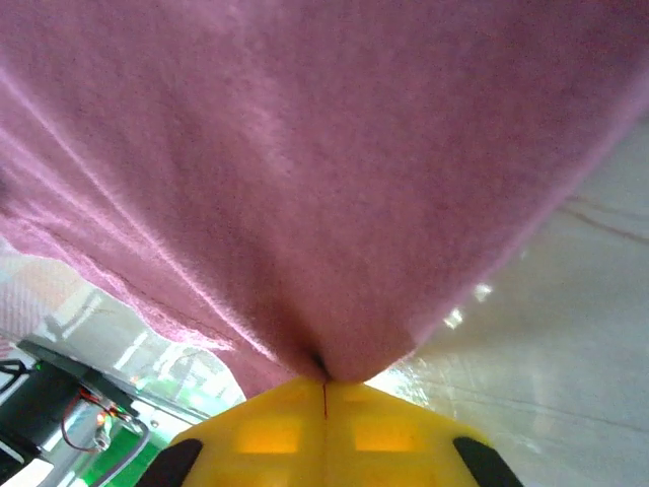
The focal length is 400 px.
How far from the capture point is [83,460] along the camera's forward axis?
58.0 cm

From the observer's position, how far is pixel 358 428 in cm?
6.8

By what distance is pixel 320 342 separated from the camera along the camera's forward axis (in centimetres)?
10.3

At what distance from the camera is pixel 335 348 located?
0.101 m

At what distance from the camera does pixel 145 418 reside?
1.202 feet

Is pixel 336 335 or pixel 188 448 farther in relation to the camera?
pixel 336 335

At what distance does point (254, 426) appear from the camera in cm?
6.9

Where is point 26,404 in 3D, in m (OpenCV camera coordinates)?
(-0.266, 0.145, 0.358)

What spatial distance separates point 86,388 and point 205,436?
0.380 metres

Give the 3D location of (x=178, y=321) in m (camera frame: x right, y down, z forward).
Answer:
(-0.057, 0.031, 0.161)

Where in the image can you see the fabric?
[303,152]

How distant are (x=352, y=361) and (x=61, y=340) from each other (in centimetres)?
30.2

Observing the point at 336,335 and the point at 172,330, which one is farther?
the point at 172,330

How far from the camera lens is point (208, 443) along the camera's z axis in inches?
2.45

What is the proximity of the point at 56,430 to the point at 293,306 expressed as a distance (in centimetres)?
38.6

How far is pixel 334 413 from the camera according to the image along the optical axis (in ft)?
0.232
